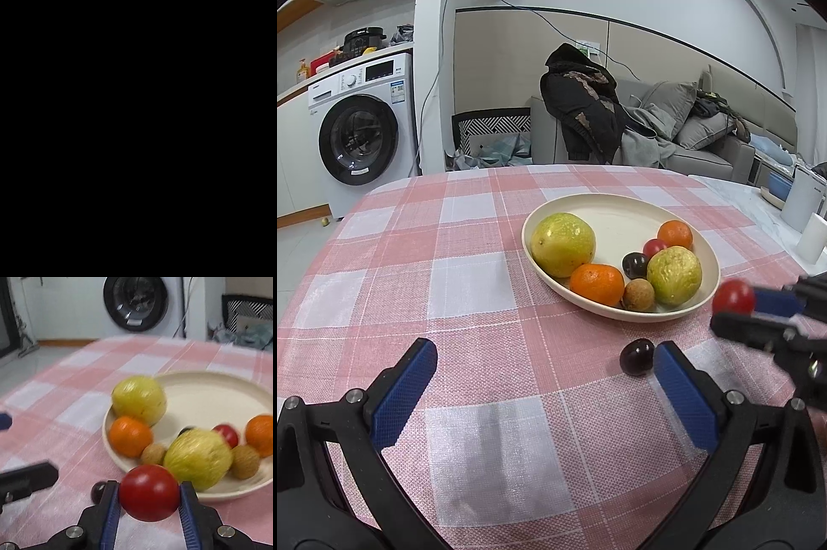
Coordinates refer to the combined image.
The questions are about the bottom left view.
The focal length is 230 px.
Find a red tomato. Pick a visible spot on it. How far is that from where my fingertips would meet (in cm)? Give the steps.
Where the fingertips would meet: at (150, 495), depth ≈ 12.9 cm
Red tomato: at (148, 492), depth ≈ 10.8 cm
Forward = object depth - fingertip depth = 10.8 - 12.9 = -2.1 cm
Right of the fingertips ≈ -0.1 cm
Down from the fingertips ≈ -0.8 cm
Straight-line distance = √(forward² + right² + down²) = √((-2.1)² + (-0.1)² + (-0.8)²) = 2.2 cm
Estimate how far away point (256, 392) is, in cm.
27.0
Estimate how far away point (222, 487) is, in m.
0.189
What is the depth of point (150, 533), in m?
0.167
